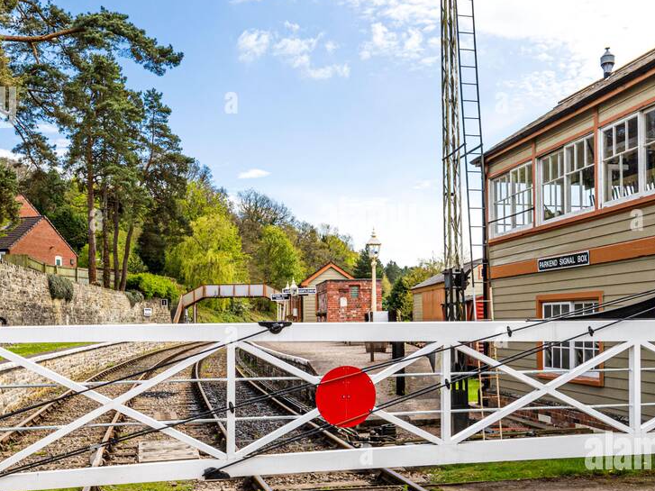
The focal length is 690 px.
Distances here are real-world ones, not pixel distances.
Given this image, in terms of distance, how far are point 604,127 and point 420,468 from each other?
22.9ft

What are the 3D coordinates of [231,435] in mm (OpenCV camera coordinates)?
(-887, 1784, 6445)

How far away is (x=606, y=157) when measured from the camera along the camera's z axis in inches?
461

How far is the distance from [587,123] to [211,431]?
29.0ft

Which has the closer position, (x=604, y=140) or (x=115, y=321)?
(x=604, y=140)

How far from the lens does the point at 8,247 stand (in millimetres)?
54665

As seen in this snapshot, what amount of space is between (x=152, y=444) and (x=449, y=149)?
7.18m

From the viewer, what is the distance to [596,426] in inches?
430

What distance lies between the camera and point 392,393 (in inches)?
666

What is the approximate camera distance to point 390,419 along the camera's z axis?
662 cm

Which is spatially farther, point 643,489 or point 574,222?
point 574,222

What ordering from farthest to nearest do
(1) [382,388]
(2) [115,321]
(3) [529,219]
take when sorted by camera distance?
1. (2) [115,321]
2. (1) [382,388]
3. (3) [529,219]

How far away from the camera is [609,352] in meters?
6.51

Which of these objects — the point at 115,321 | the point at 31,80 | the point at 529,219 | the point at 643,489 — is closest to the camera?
the point at 643,489

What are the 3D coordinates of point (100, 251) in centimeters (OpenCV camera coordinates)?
(-2187, 67, 6786)

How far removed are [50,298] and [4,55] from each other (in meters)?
17.6

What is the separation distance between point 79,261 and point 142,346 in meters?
32.5

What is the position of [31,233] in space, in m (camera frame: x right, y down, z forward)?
(-24.19, -0.91, 57.99)

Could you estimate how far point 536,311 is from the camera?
13487mm

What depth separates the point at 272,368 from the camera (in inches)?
1056

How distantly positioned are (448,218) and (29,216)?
56.1m

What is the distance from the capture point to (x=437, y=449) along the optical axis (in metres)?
6.66

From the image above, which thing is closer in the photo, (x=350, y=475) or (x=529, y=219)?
(x=350, y=475)
